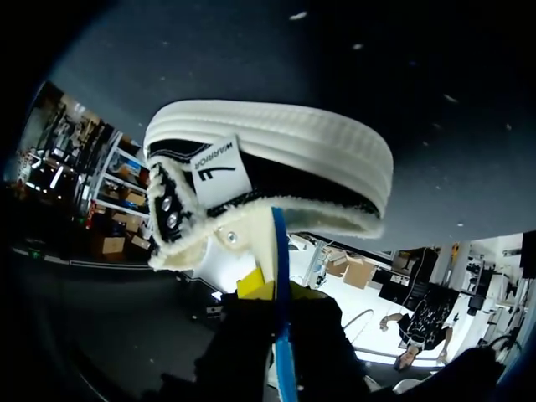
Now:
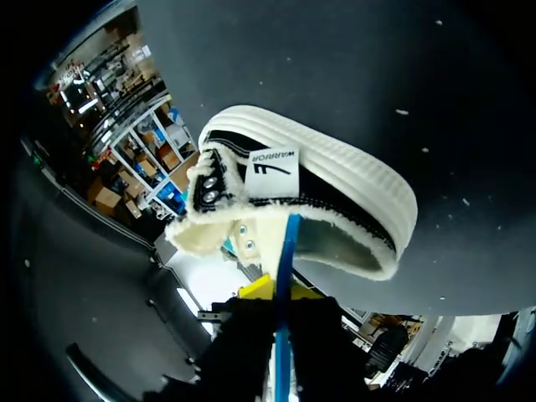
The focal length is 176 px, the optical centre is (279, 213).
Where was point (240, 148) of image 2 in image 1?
[180, 154]
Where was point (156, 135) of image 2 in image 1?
[129, 166]
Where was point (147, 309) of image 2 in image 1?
[194, 325]
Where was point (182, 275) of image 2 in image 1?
[212, 280]
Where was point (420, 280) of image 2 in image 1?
[429, 213]
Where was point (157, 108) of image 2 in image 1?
[118, 142]
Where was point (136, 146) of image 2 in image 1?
[117, 186]
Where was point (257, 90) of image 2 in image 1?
[174, 89]
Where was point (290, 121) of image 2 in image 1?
[216, 101]
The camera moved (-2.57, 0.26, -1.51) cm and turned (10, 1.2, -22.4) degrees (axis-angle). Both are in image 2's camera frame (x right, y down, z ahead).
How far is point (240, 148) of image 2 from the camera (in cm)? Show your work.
In image 1: (180, 154)
Lens distortion: too large to triangulate
Estimated depth ≈ 13.7 cm
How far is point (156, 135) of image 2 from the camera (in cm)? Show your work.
In image 1: (129, 166)
Lens distortion: too large to triangulate
Estimated depth ≈ 190.6 cm
